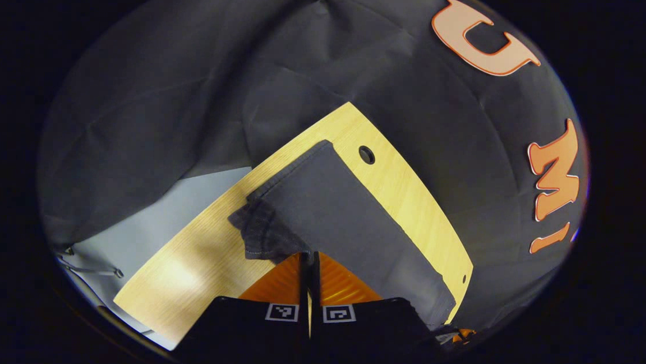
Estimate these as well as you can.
In this image, the depth of point <221, 55> is roughly 30 centimeters.
In this image, the depth of point <273, 273> is roughly 10 centimeters.
In this image, the depth of point <367, 87> is roughly 52 centimeters.
In this image, the depth of point <234, 56> is roughly 34 centimeters.
